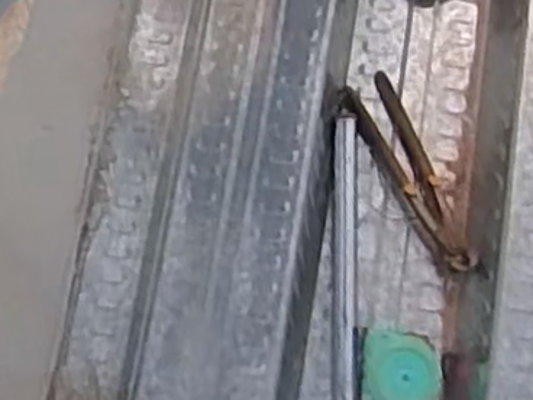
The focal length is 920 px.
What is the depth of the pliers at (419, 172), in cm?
97.3
